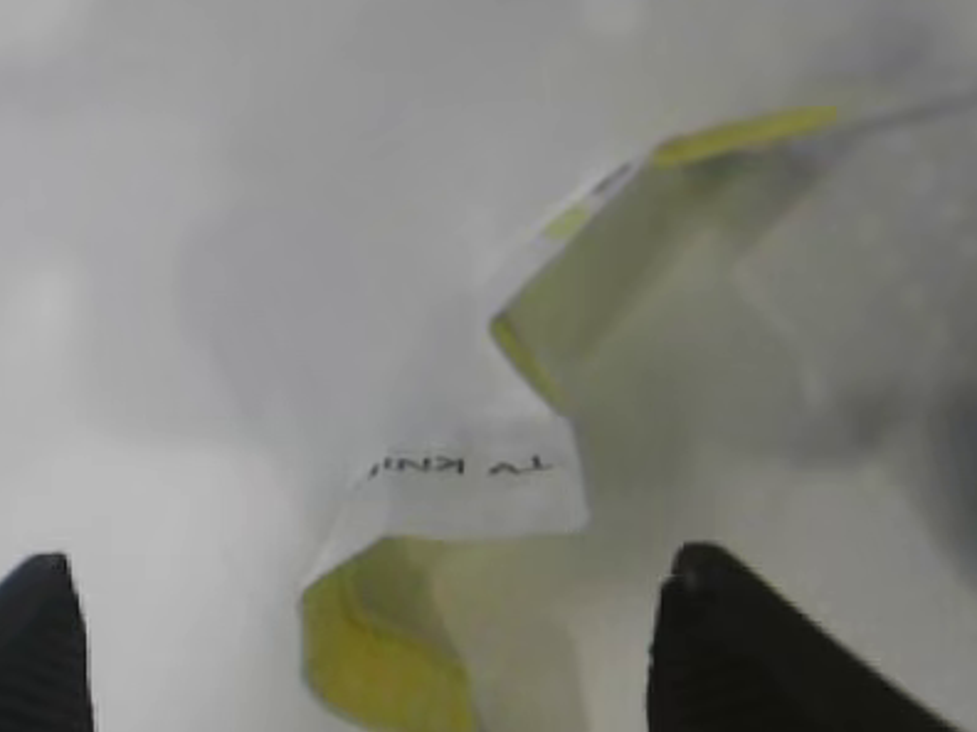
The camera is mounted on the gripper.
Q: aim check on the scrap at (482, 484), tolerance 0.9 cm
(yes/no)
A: No
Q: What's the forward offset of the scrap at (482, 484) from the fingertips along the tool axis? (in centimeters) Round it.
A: 4 cm
